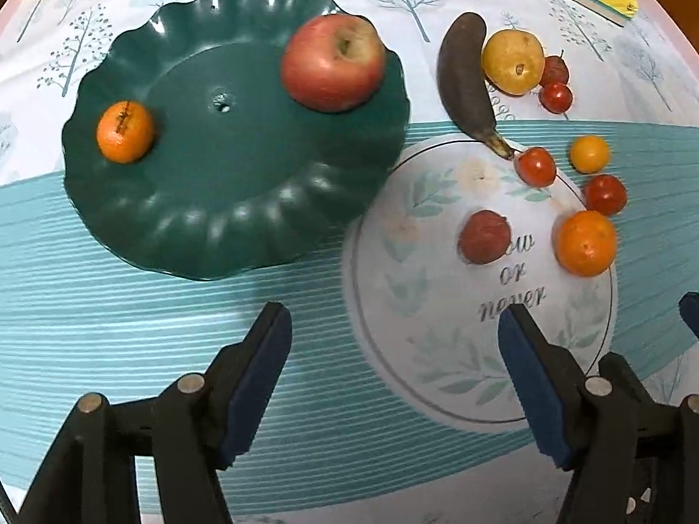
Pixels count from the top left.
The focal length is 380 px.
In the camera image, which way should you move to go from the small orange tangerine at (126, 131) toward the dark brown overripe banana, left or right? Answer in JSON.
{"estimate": "right"}
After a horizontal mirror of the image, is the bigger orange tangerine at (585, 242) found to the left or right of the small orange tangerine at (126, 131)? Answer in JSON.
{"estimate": "left"}
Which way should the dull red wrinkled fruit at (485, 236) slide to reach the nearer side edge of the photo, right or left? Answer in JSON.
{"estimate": "right"}
